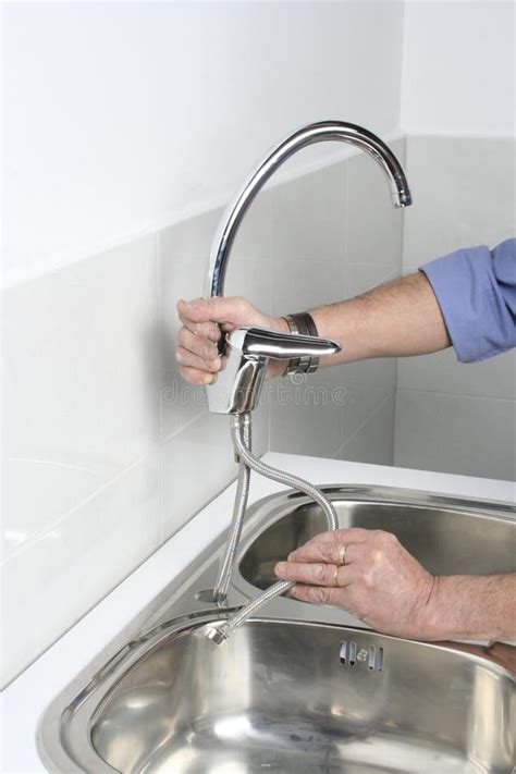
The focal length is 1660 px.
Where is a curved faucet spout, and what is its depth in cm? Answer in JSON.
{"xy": [277, 162], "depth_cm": 160.1}
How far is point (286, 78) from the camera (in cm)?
204.4
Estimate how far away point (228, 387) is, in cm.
161.2
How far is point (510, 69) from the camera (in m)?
2.683
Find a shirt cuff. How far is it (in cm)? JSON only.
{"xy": [467, 302], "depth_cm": 192.9}
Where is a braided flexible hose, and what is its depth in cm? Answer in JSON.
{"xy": [280, 479], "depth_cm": 163.0}
